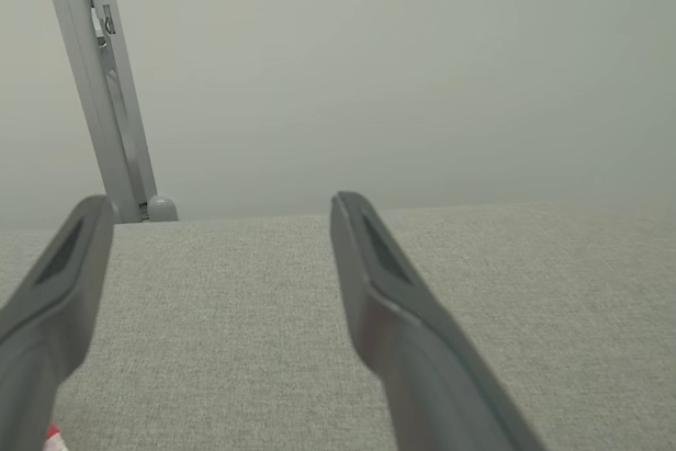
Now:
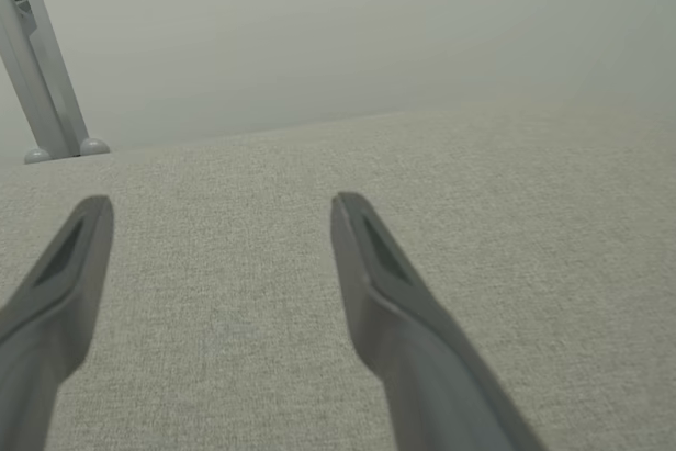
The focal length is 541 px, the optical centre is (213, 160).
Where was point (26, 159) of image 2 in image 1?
hidden
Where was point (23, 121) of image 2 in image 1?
[95, 168]
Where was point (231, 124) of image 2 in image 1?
[295, 186]
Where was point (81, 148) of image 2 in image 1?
[149, 206]
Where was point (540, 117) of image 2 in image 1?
[631, 220]
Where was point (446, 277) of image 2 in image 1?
[548, 391]
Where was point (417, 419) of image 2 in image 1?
on the gripper
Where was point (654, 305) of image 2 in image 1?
out of view
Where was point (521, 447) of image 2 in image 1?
on the gripper
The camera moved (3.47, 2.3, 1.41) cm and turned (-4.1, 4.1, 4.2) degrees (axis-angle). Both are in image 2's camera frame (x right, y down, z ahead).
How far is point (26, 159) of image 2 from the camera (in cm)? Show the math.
Same point in image 1: hidden, so can't triangulate
Estimated depth ≈ 72.2 cm
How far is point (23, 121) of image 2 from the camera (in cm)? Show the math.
Same point in image 1: (95, 168)
Lens distortion: small
Without the rotation = (95, 168) rotated by (4.1, -4.1, -4.2) degrees = (53, 139)
Shift in x = 53 - 23 = 30 px
Pixels from centre = 53 - 213 = -160 px
Depth = (focal length * move right - pixels from centre * move ahead) / shift = (541 * 3.47 - (-160) * 1.41) / 30 = (1877.27 - (-225.6)) / 30 = 2102.87 / 30 = 70.1 cm
